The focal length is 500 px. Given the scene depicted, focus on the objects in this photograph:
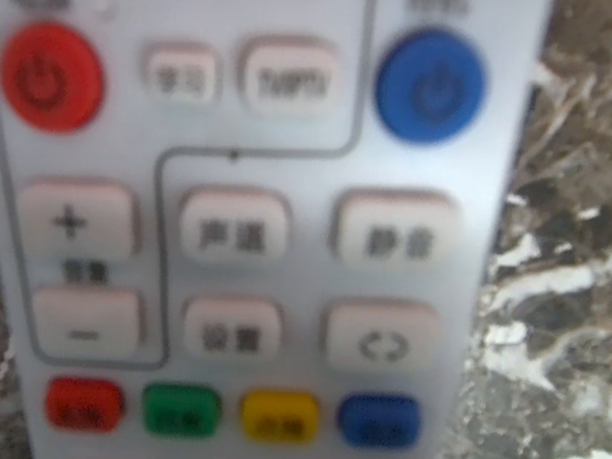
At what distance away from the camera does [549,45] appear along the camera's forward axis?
0.099m

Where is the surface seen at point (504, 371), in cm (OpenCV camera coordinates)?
(4.1, 2.8, 11.7)

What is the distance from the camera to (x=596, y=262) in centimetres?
11.4

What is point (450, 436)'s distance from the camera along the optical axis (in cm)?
11.9

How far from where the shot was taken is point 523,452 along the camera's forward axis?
125 millimetres

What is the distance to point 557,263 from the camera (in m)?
0.112

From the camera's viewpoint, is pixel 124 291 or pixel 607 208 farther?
pixel 607 208

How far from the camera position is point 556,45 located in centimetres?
9.9

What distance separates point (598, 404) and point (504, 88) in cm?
10.4

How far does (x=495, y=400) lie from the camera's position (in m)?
0.119

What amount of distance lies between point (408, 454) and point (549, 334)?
0.228 feet

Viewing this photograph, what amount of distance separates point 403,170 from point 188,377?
0.097 feet

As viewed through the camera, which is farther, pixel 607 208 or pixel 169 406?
pixel 607 208

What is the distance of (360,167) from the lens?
0.047 m

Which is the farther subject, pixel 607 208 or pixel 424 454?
pixel 607 208

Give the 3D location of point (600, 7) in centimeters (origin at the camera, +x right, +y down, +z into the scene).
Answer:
(5.1, -3.7, 9.9)
